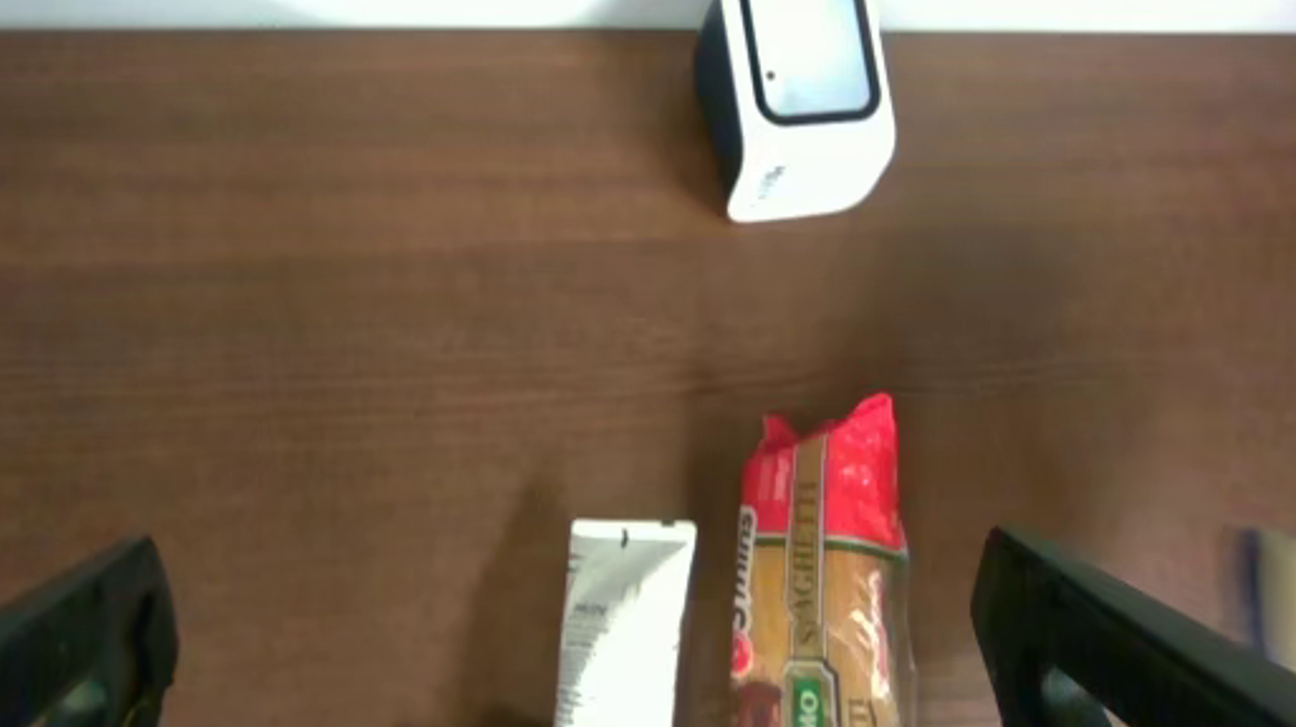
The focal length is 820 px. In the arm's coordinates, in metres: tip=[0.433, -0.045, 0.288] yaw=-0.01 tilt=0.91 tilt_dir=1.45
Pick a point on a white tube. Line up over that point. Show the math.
White tube: at (630, 554)
Spot straight below the gripper: (478, 657)
Offset right in the image ≈ 0.060 m
Offset up in the image ≈ 0.040 m
Image right, in the arm's axes = (cos(yaw), sin(yaw)) = (cos(-0.01), sin(-0.01)) = (1.000, -0.010)
Image up, in the arm's axes = (-sin(yaw), cos(yaw)) = (0.010, 1.000)
Move = offset right · image right + offset up · image up = 0.060 · (1.000, -0.010) + 0.040 · (0.010, 1.000) = (0.060, 0.039) m
Goal = tip + move = (0.433, -0.045) + (0.060, 0.039) = (0.493, -0.006) m
Distance to move = √(0.060² + 0.039²) = 0.072 m
Lined up already (within 0.02 m)? 0.072 ≥ 0.02, so no
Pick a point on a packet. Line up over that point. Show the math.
Packet: at (819, 594)
Spot straight below the gripper: (478, 657)
Offset right in the image ≈ 0.141 m
Offset up in the image ≈ 0.024 m
Image right, in the arm's axes = (cos(yaw), sin(yaw)) = (cos(-0.01), sin(-0.01)) = (1.000, -0.010)
Image up, in the arm's axes = (-sin(yaw), cos(yaw)) = (0.010, 1.000)
Move = offset right · image right + offset up · image up = 0.141 · (1.000, -0.010) + 0.024 · (0.010, 1.000) = (0.141, 0.023) m
Goal = tip + move = (0.433, -0.045) + (0.141, 0.023) = (0.574, -0.022) m
Distance to move = √(0.141² + 0.023²) = 0.143 m
Lined up already (within 0.02 m)? 0.143 ≥ 0.02, so no
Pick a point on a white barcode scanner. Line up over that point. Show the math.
White barcode scanner: at (792, 87)
Spot straight below the gripper: (478, 657)
Offset right in the image ≈ 0.148 m
Offset up in the image ≈ 0.280 m
Image right, in the arm's axes = (cos(yaw), sin(yaw)) = (cos(-0.01), sin(-0.01)) = (1.000, -0.010)
Image up, in the arm's axes = (-sin(yaw), cos(yaw)) = (0.010, 1.000)
Move = offset right · image right + offset up · image up = 0.148 · (1.000, -0.010) + 0.280 · (0.010, 1.000) = (0.151, 0.279) m
Goal = tip + move = (0.433, -0.045) + (0.151, 0.279) = (0.584, 0.234) m
Distance to move = √(0.151² + 0.279²) = 0.317 m
Lined up already (within 0.02 m)? 0.317 ≥ 0.02, so no
